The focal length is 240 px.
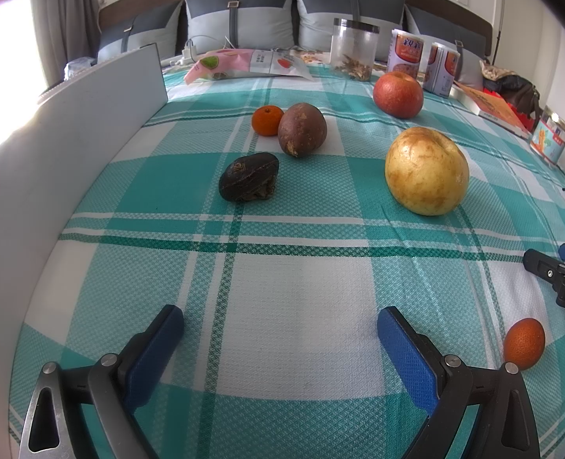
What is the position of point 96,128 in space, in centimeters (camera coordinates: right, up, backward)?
(-18.0, 10.2, -17.1)

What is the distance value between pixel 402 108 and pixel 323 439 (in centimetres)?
32.1

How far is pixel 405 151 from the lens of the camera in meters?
0.132

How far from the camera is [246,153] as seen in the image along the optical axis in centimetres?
19.7

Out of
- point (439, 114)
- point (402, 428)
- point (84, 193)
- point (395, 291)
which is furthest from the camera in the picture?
point (439, 114)

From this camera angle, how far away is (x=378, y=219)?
5.87 inches

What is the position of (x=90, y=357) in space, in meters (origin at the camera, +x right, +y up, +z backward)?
(-0.105, -0.069, -0.088)

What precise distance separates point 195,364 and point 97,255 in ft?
0.340

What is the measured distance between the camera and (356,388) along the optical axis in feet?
0.286

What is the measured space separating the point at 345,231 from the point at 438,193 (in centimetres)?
6.4

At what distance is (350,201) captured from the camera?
159mm

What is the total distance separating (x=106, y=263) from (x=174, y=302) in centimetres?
6.2

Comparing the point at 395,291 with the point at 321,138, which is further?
the point at 321,138

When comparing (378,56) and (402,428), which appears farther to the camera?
(378,56)

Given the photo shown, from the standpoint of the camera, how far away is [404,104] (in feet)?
0.789

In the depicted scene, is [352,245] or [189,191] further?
[189,191]

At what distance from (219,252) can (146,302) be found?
51 millimetres

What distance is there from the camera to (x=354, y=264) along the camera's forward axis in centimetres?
12.9

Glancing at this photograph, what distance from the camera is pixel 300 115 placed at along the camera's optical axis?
0.171 meters

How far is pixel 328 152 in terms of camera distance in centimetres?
19.8

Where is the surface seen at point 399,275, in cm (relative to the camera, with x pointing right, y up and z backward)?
(6.5, -2.5, -12.3)

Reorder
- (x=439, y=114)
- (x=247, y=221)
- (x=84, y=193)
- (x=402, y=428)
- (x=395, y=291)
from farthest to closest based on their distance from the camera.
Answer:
(x=439, y=114)
(x=84, y=193)
(x=247, y=221)
(x=395, y=291)
(x=402, y=428)

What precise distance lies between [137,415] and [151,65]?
36.2cm
